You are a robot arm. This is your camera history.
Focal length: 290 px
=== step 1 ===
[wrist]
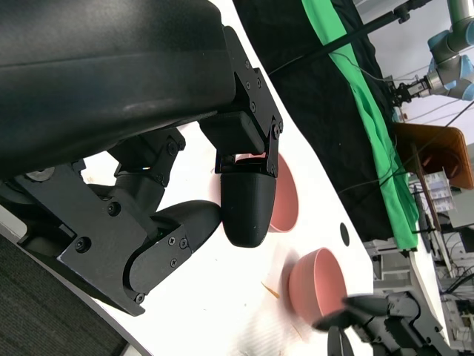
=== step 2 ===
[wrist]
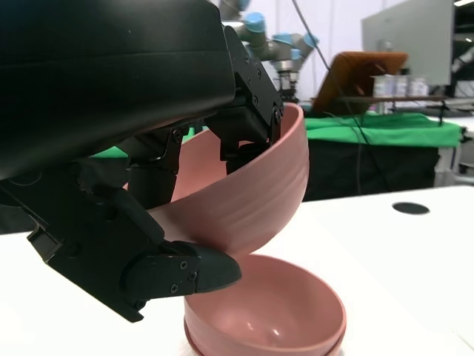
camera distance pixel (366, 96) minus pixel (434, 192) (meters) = 0.407
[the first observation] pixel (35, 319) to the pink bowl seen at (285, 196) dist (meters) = 0.792
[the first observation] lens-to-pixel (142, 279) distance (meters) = 0.094
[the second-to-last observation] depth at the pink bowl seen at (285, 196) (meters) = 0.408
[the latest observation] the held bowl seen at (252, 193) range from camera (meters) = 0.125
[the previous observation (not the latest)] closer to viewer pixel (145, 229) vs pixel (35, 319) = pixel (145, 229)
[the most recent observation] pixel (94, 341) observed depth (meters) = 0.264
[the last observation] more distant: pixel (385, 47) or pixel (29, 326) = pixel (385, 47)
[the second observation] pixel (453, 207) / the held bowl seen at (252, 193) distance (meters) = 0.554
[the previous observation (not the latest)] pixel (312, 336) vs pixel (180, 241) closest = pixel (180, 241)
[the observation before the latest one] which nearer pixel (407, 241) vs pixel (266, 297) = pixel (266, 297)
